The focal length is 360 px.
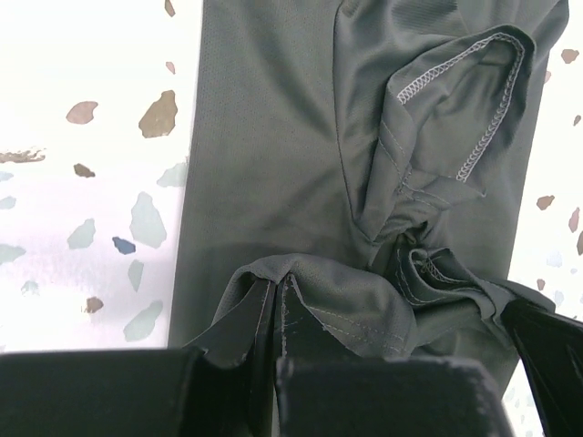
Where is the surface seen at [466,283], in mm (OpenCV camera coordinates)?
(90, 33, 188)

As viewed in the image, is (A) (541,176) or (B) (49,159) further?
(A) (541,176)

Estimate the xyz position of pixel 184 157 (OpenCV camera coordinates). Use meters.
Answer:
(-0.055, -0.031, 0.172)

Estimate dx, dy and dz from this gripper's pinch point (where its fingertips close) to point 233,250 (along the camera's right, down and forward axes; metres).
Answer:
(-0.025, -0.009, 0.038)

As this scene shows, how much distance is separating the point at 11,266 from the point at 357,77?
0.188m

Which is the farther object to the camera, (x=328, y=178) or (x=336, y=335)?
(x=328, y=178)

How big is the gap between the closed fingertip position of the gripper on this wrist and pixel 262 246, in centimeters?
4.5

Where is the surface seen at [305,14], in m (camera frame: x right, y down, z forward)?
(0.004, -0.108, 0.184)

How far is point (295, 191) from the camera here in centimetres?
19.2

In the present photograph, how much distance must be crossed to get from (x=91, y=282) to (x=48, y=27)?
11.1 cm

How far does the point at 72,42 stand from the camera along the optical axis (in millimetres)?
150

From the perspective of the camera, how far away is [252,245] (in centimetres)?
18.9

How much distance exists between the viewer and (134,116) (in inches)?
6.39

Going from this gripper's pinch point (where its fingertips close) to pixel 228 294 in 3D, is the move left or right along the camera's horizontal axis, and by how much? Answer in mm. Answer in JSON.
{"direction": "left", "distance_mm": 23}

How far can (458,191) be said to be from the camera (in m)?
0.202

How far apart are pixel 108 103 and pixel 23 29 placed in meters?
0.040

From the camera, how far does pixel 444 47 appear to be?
0.657ft

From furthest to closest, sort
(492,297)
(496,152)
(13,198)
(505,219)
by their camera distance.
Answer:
1. (505,219)
2. (496,152)
3. (492,297)
4. (13,198)

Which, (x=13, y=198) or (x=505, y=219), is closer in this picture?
(x=13, y=198)

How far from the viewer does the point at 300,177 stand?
0.192 meters

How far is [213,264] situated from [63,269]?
0.221 feet

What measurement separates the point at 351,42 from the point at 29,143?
0.163m

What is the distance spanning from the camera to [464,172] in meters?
0.213

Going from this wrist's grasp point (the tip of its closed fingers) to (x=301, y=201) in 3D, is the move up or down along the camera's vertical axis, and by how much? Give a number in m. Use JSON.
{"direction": "up", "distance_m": 0.035}

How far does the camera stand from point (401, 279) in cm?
19.6

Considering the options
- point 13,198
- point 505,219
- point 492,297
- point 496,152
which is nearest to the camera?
point 13,198

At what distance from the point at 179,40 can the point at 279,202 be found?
0.298 feet
